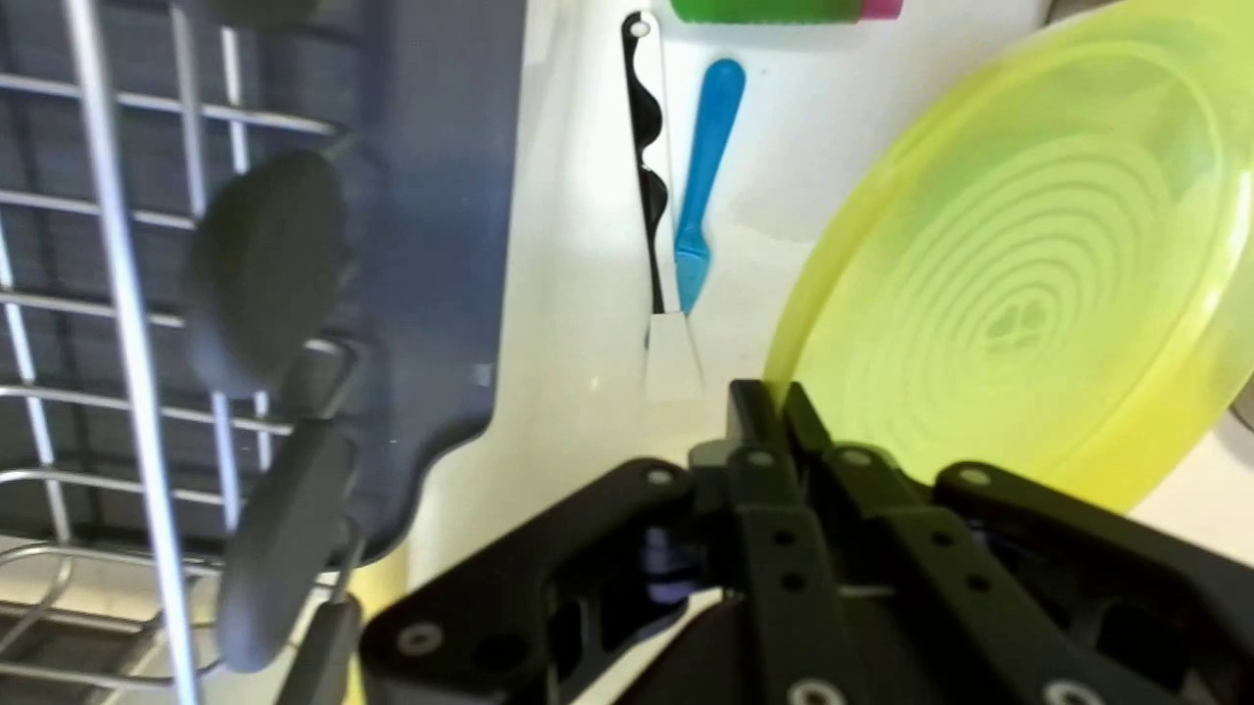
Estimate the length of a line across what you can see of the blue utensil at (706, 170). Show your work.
Actual size ~ 13.4 cm
Edge pixels: (681, 299), (728, 59)
Apparent size = sqrt((728 - 681)**2 + (299 - 59)**2) = 245 px
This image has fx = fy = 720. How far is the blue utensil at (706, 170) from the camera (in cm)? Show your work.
Depth = focal length * actual size / apparent size = 720 * 13.4 / 245 = 39.4 cm
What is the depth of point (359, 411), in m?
0.245
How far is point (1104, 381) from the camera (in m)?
0.218
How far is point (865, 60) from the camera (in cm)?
37.3
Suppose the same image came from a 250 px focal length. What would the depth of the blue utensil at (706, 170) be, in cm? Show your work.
Depth = focal length * actual size / apparent size = 250 * 13.4 / 245 = 13.7 cm
